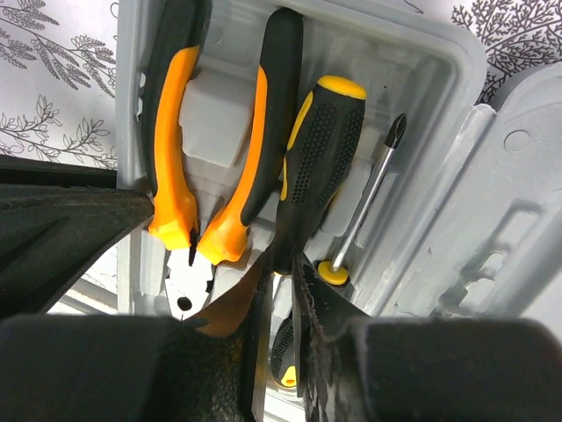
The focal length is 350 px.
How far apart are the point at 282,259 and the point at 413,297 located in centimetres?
6.9

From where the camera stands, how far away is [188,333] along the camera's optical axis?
0.033 metres

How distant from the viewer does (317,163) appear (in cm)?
12.3

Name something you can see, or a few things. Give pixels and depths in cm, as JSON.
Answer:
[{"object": "black-and-yellow screwdriver", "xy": [320, 158], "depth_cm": 12.2}]

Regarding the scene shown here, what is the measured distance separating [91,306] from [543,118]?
0.270 meters

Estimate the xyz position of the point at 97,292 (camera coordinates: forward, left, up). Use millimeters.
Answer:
(227, 124, -51)

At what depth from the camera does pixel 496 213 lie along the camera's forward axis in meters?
0.141

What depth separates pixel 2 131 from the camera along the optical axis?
0.583ft

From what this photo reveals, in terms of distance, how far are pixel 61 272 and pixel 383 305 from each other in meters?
0.138

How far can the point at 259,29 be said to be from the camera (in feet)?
0.405

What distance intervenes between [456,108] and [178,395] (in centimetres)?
11.2

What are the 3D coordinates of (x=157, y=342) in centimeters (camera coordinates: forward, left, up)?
(3.3, 1.2, -1.2)

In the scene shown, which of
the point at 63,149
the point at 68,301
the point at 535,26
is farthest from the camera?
the point at 68,301

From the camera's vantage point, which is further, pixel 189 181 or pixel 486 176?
pixel 189 181

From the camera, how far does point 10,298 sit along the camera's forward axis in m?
0.127

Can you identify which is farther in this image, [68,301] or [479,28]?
[68,301]

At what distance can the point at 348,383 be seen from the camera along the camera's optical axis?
3.4 centimetres

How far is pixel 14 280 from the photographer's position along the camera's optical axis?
0.410 feet
